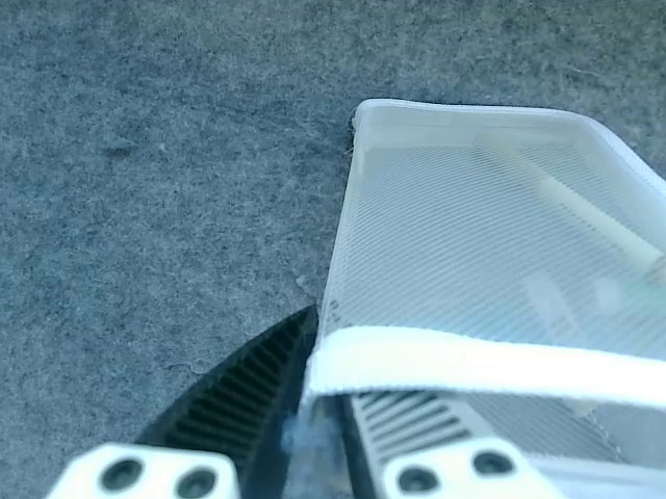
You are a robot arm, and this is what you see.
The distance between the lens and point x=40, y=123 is 29.8 cm.
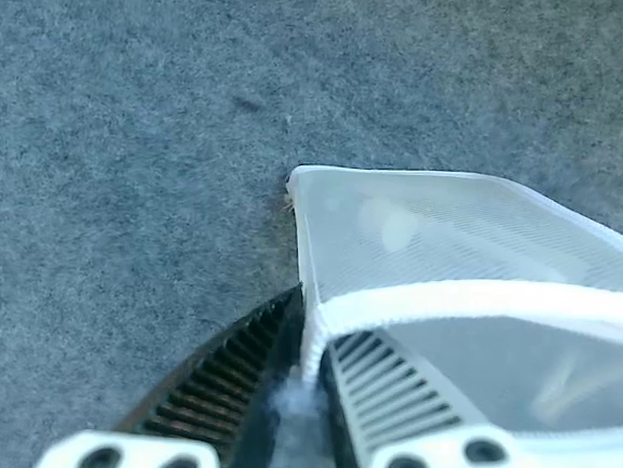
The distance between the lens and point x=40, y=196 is 30.9 cm.
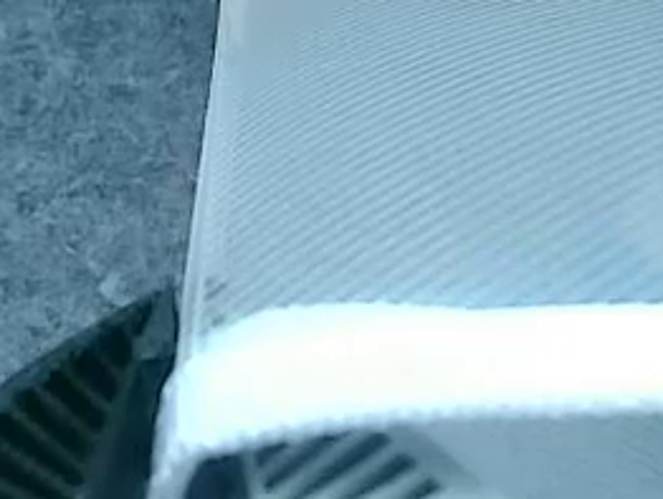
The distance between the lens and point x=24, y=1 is 28.9 cm.
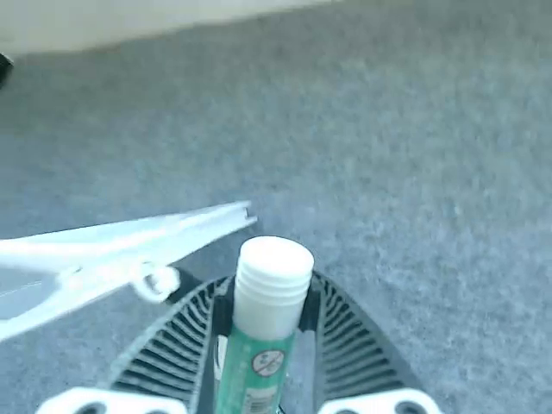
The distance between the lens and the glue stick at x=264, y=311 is 11.5 cm.
